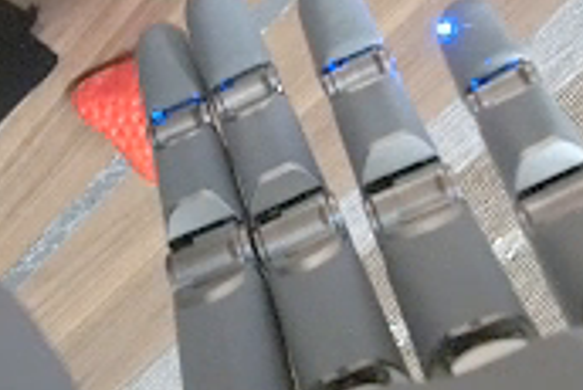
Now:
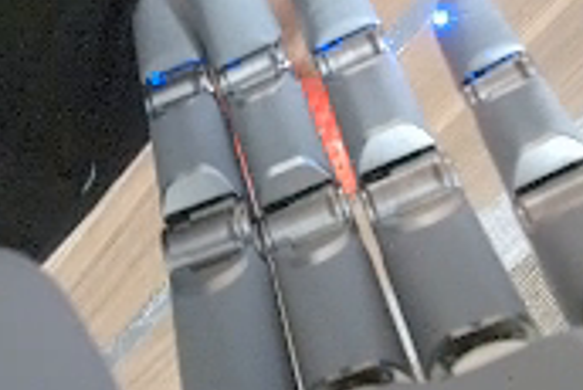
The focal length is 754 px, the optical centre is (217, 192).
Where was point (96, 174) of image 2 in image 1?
out of view
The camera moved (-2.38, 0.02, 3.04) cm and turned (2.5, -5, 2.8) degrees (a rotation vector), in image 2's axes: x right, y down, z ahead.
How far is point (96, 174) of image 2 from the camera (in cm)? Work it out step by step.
Same point in image 1: out of view, so can't triangulate
Depth by eye ≈ 19.8 cm
